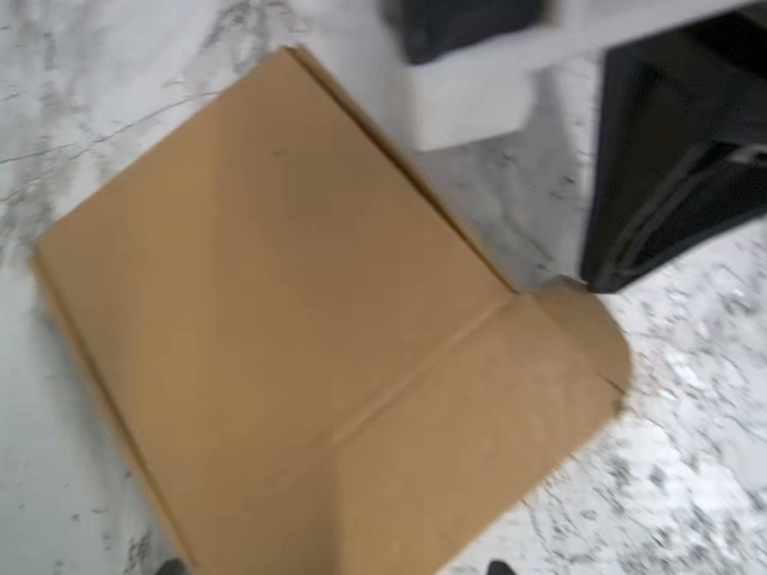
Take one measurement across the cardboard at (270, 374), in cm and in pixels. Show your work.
Real span ≈ 18.9 cm
Opposite edges: (106, 186), (439, 567)
Apparent span = √((439 - 106)² + (567 - 186)²) = 506 px
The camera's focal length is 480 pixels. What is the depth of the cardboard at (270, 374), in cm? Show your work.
Depth = focal length × real span / apparent span = 480 × 18.9 / 506 = 17.9 cm
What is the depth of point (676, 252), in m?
0.153
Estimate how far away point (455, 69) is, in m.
0.087
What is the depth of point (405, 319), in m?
0.168
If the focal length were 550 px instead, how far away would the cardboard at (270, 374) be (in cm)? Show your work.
Depth = focal length × real span / apparent span = 550 × 18.9 / 506 = 20.5 cm
